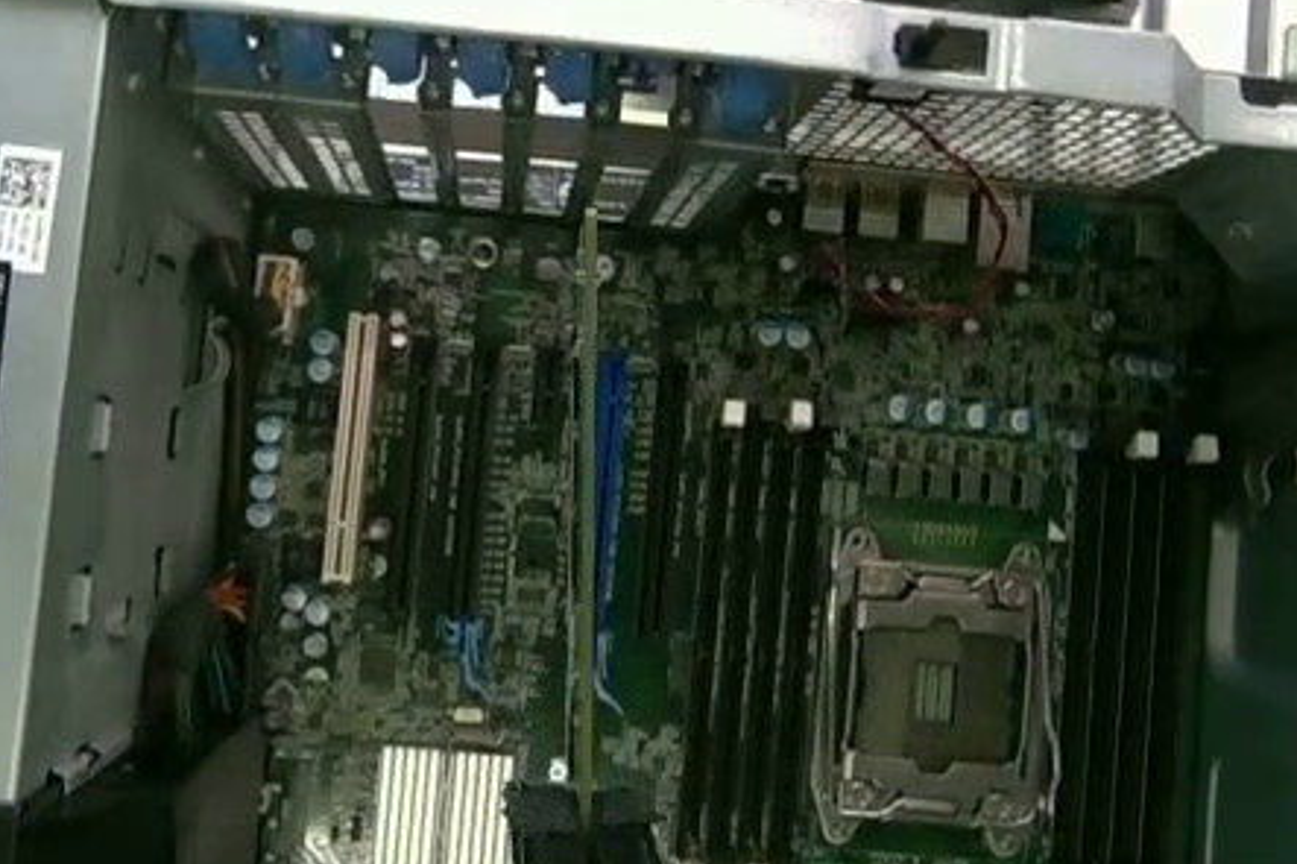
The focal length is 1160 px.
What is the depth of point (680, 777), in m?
0.371
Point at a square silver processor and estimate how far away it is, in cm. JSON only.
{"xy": [932, 651], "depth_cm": 37.7}
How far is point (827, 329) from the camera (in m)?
0.385
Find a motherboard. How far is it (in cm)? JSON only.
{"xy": [882, 408], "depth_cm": 38.2}
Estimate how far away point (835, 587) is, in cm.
37.6
